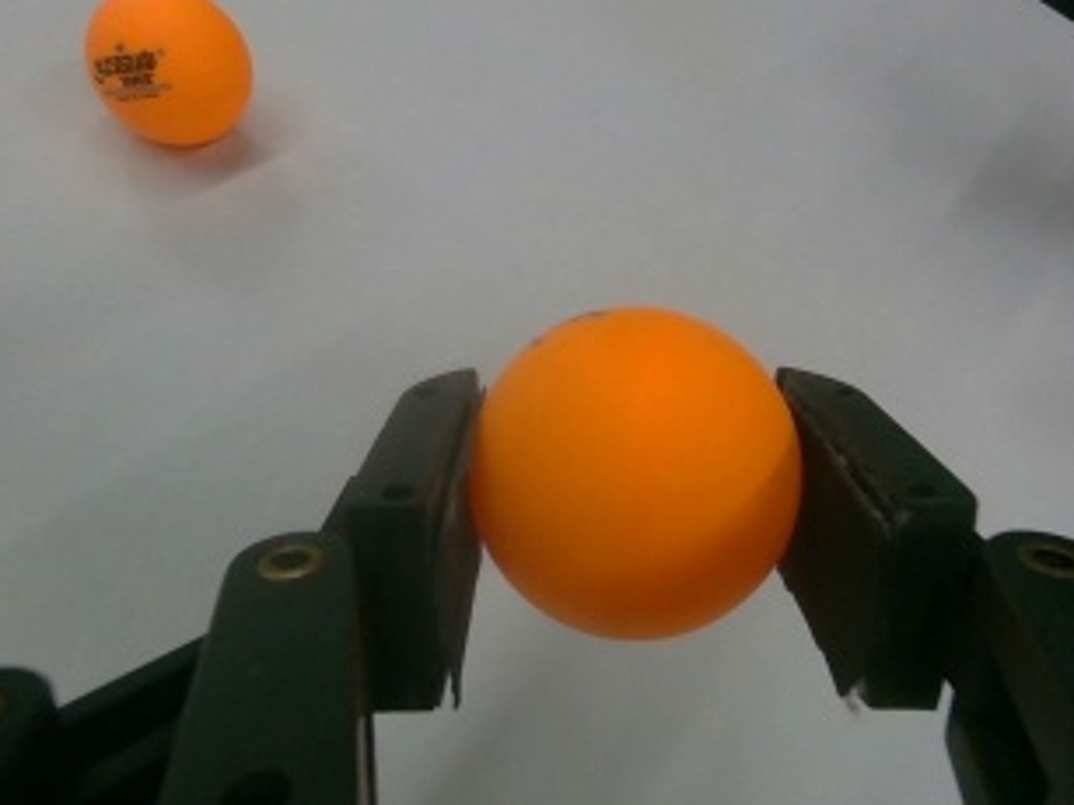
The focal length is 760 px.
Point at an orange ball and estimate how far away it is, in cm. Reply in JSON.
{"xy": [638, 442], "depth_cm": 7.0}
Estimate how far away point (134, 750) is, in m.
0.061
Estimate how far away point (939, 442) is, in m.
0.236
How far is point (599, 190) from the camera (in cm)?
25.3
